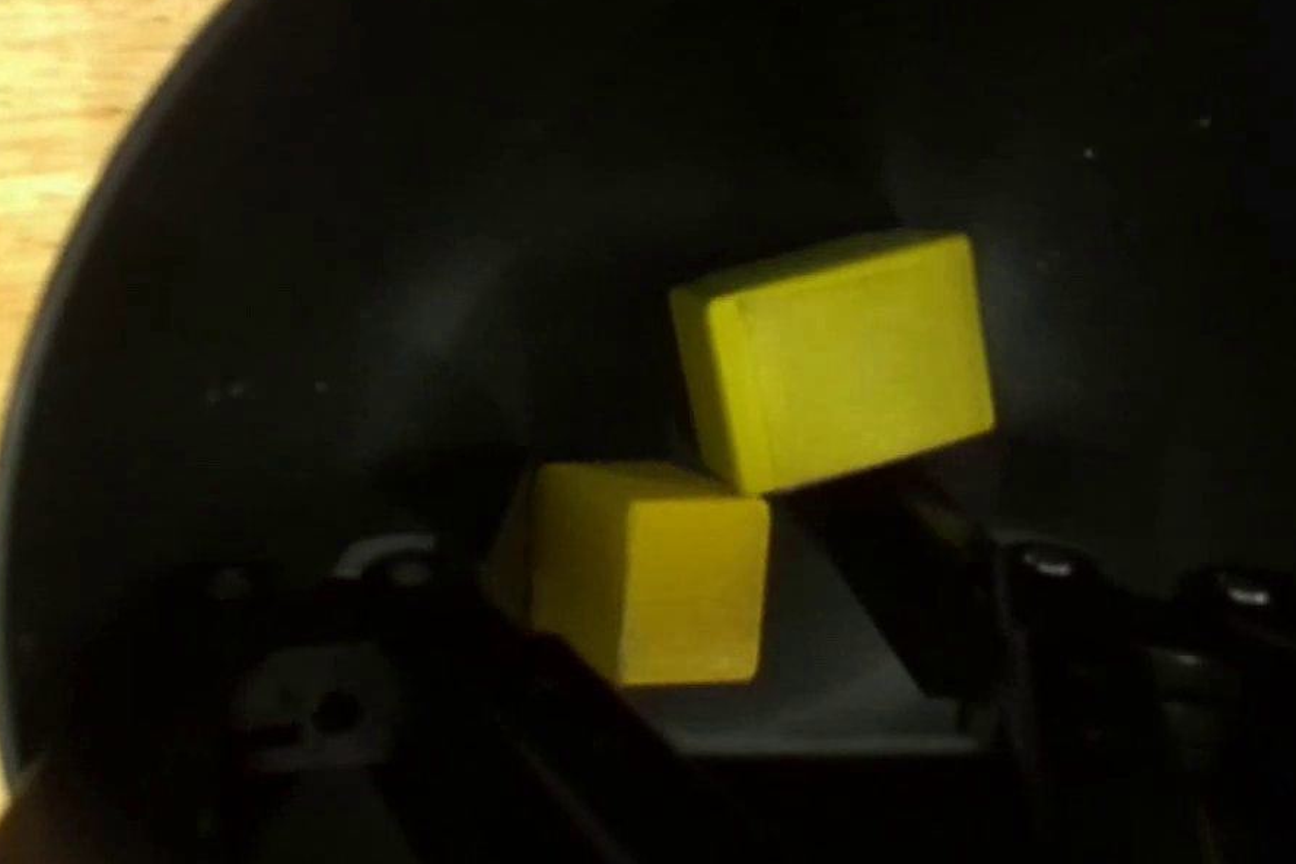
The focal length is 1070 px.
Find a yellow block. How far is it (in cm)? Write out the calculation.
Pixel: (833, 347)
Endpoints: (689, 397), (978, 321)
Apparent span = √((978 − 689)² + (397 − 321)²) = 299 px
Actual span ≈ 4.0 cm
Distance from the camera = focal length × actual span / apparent span = 1070 × 4.0 / 299 = 14.3 cm
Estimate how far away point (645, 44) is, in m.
0.136
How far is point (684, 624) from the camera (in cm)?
14.1
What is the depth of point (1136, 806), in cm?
7.8
